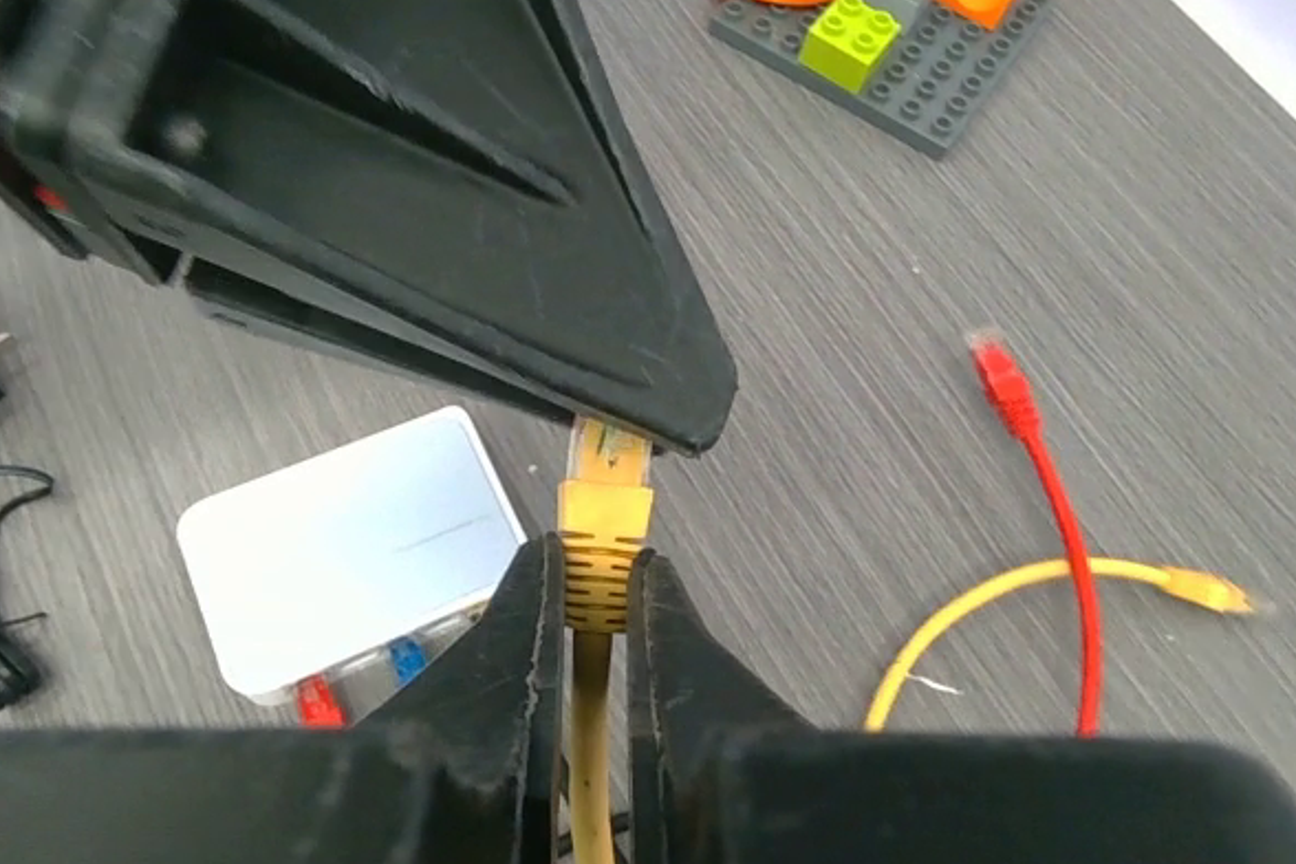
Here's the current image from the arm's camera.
The real-world length of the white rounded plastic switch box comes to approximately 4.1 inches.
The image puts the white rounded plastic switch box at a depth of 12.3 inches.
